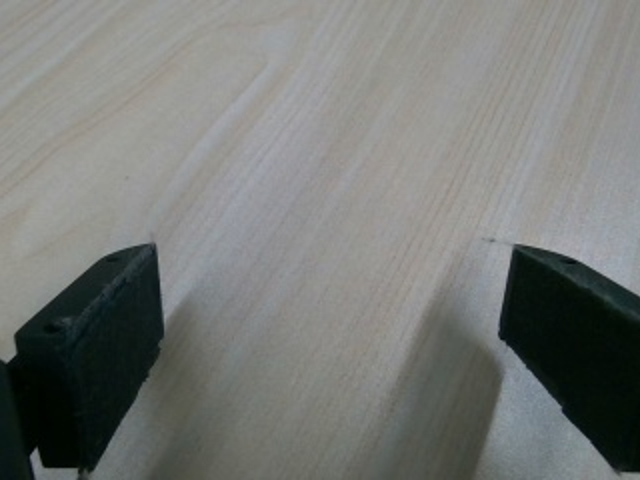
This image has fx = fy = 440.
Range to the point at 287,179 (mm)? 126 mm
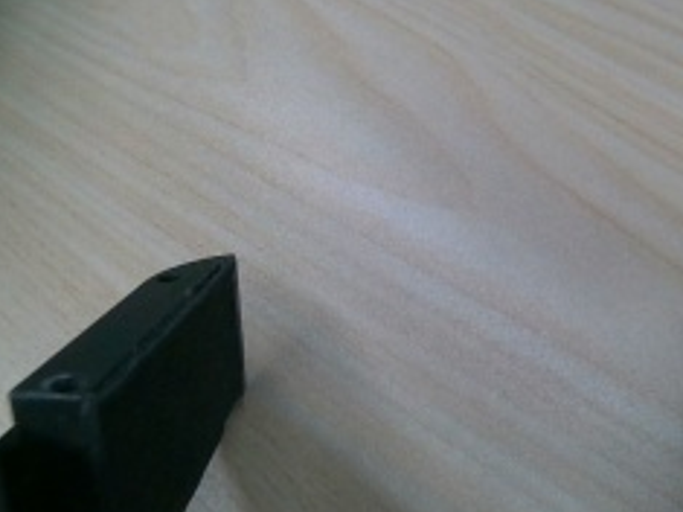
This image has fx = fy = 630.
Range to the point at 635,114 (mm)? 121 mm
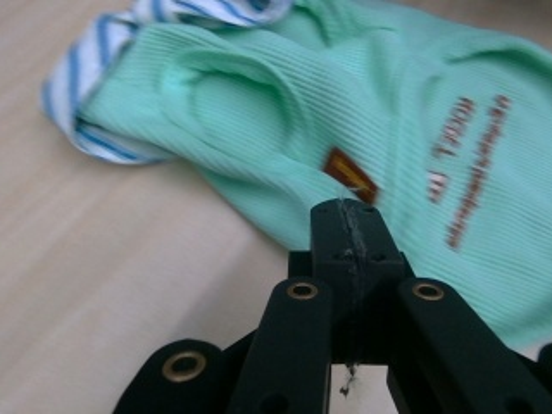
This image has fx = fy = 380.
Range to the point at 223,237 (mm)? 160 mm
